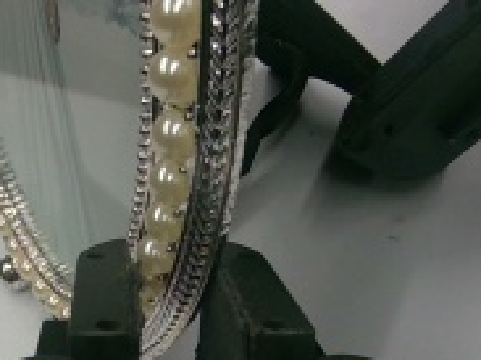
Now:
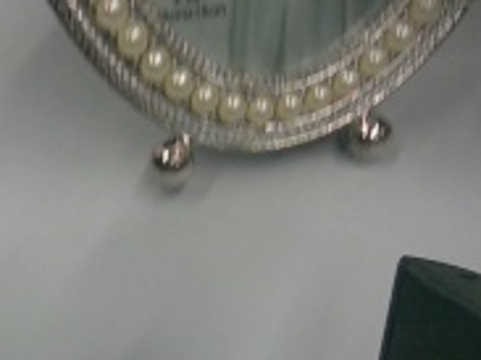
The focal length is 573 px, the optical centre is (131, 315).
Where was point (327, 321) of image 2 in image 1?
out of view
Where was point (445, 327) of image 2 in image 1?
on the gripper
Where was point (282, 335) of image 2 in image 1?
out of view
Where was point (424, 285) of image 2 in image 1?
on the gripper
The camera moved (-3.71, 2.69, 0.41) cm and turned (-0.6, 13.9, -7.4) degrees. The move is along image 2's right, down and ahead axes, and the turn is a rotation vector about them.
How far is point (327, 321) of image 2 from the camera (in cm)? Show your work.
In image 1: out of view, so can't triangulate
Estimated depth ≈ 13.9 cm
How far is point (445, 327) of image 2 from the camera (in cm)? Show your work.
In image 1: it moves with the camera, so can't triangulate
Estimated depth ≈ 8.3 cm
